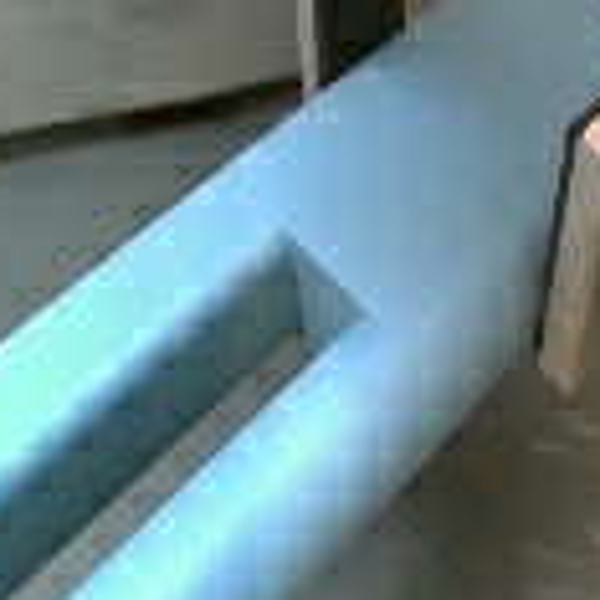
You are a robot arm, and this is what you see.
Question: How much more distant than point [392, 366] is point [530, 500]? Answer in cm.
Answer: 5.4 centimetres.

Question: Between point [89, 166] and point [525, 74], which is nearer the lens?
Answer: Should be point [525, 74].

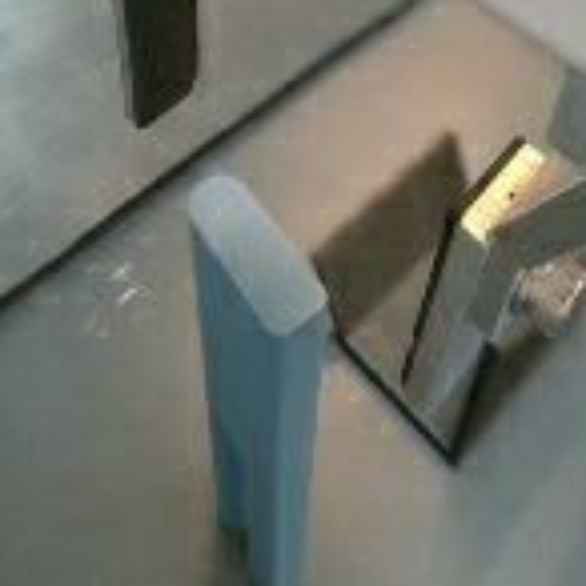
Question: How much more distant than point [290, 367] is point [327, 118]? Answer in cm.
Answer: 27.9 centimetres.

Question: Between point [238, 543] and point [371, 186], which is nearer the lens?
Answer: Should be point [238, 543].

